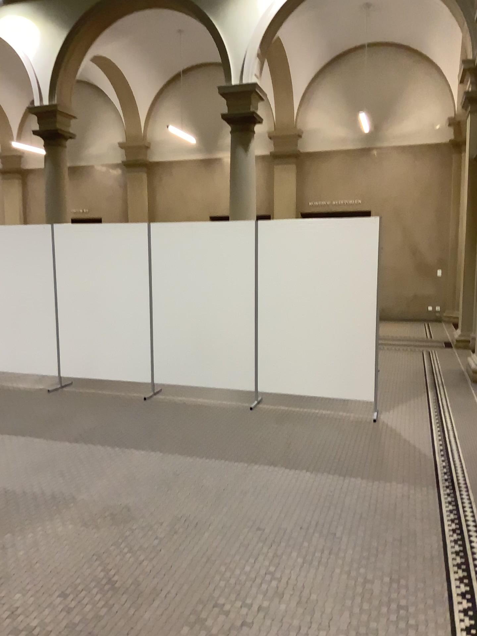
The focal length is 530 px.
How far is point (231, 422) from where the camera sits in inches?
188

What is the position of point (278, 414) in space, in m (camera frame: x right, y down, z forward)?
(0.38, 0.97, 4.93)

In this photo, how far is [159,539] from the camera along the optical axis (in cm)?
294

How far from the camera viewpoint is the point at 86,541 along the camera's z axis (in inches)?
115

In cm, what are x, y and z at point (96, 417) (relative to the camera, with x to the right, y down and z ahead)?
(-128, 97, 484)

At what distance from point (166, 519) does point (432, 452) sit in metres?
2.16

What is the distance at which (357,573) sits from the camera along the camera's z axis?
260cm

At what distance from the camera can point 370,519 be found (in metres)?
3.16

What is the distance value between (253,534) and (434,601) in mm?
1005

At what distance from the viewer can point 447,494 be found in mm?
3469

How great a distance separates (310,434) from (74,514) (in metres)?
2.07

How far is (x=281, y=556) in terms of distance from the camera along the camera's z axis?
2768mm

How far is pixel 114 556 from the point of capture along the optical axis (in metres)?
2.77

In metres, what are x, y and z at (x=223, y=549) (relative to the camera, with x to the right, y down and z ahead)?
(-0.07, 1.28, 2.85)

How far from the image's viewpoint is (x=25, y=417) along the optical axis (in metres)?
4.81
